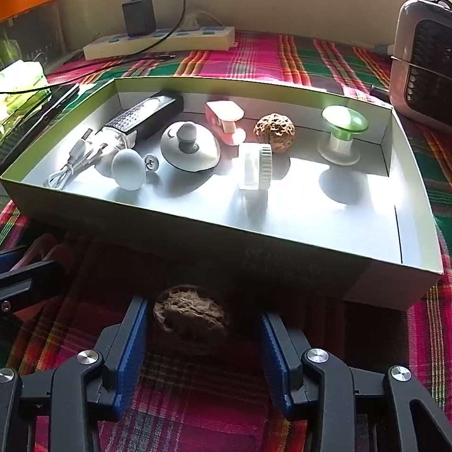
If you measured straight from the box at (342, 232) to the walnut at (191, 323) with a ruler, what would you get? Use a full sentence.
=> Measured in 3D, the distance from the box at (342, 232) to the walnut at (191, 323) is 9.9 centimeters.
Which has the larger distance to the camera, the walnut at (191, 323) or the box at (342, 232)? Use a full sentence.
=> Out of the walnut at (191, 323) and the box at (342, 232), the one further from the camera is the box.
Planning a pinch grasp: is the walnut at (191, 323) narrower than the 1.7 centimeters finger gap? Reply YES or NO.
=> NO
